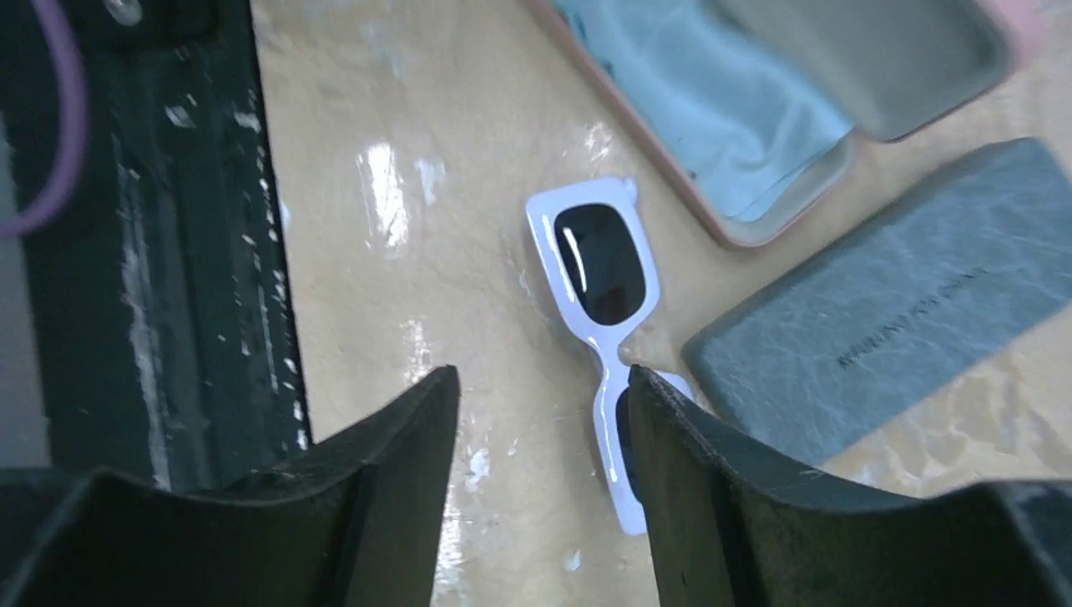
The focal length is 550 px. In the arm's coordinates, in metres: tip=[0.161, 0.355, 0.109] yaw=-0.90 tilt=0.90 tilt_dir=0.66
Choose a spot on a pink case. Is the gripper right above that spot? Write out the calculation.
Pink case: at (694, 206)
Going straight down, the gripper lands at: (540, 388)
Gap right in the picture ~ 0.069 m
Gap up in the picture ~ 0.081 m
Picture right, in the arm's axes = (cos(yaw), sin(yaw)) = (cos(-0.90), sin(-0.90)) = (0.622, -0.783)
Picture up, in the arm's axes = (-sin(yaw), cos(yaw)) = (0.783, 0.622)
Move = gap right * picture right + gap up * picture up = 0.069 * (0.622, -0.783) + 0.081 * (0.783, 0.622) = (0.106, -0.004) m
New position = tip + move = (0.161, 0.355) + (0.106, -0.004) = (0.267, 0.351) m
Length of the move = sqrt(0.106**2 + (-0.004)**2) = 0.106 m
Lined up (within 0.02 m)? 0.106 >= 0.02, so no
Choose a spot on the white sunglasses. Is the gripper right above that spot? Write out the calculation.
White sunglasses: at (606, 268)
Going straight down, the gripper lands at: (540, 388)
Gap right in the picture ~ 0.026 m
Gap up in the picture ~ 0.049 m
Picture right, in the arm's axes = (cos(yaw), sin(yaw)) = (cos(-0.90), sin(-0.90)) = (0.622, -0.783)
Picture up, in the arm's axes = (-sin(yaw), cos(yaw)) = (0.783, 0.622)
Move = gap right * picture right + gap up * picture up = 0.026 * (0.622, -0.783) + 0.049 * (0.783, 0.622) = (0.055, 0.010) m
New position = tip + move = (0.161, 0.355) + (0.055, 0.010) = (0.216, 0.365) m
Length of the move = sqrt(0.055**2 + 0.010**2) = 0.056 m
Lined up (within 0.02 m)? 0.056 >= 0.02, so no
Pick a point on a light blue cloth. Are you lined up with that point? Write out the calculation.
Light blue cloth: at (708, 103)
Going straight down, the gripper lands at: (540, 388)
Gap right in the picture ~ 0.073 m
Gap up in the picture ~ 0.124 m
Picture right, in the arm's axes = (cos(yaw), sin(yaw)) = (cos(-0.90), sin(-0.90)) = (0.622, -0.783)
Picture up, in the arm's axes = (-sin(yaw), cos(yaw)) = (0.783, 0.622)
Move = gap right * picture right + gap up * picture up = 0.073 * (0.622, -0.783) + 0.124 * (0.783, 0.622) = (0.142, 0.020) m
New position = tip + move = (0.161, 0.355) + (0.142, 0.020) = (0.303, 0.375) m
Length of the move = sqrt(0.142**2 + 0.020**2) = 0.143 m
Lined up (within 0.02 m)? 0.143 >= 0.02, so no
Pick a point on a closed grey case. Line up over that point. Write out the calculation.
Closed grey case: at (885, 318)
Going straight down, the gripper lands at: (540, 388)
Gap right in the picture ~ 0.133 m
Gap up in the picture ~ 0.029 m
Picture right, in the arm's axes = (cos(yaw), sin(yaw)) = (cos(-0.90), sin(-0.90)) = (0.622, -0.783)
Picture up, in the arm's axes = (-sin(yaw), cos(yaw)) = (0.783, 0.622)
Move = gap right * picture right + gap up * picture up = 0.133 * (0.622, -0.783) + 0.029 * (0.783, 0.622) = (0.105, -0.086) m
New position = tip + move = (0.161, 0.355) + (0.105, -0.086) = (0.266, 0.269) m
Length of the move = sqrt(0.105**2 + (-0.086)**2) = 0.136 m
Lined up before the move (within 0.02 m)? 0.136 >= 0.02, so no
